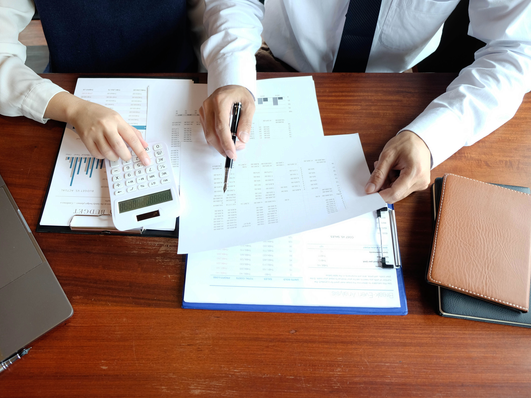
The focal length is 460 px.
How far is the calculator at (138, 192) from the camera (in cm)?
70.8
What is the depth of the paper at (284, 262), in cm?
67.8
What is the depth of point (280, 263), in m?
0.675
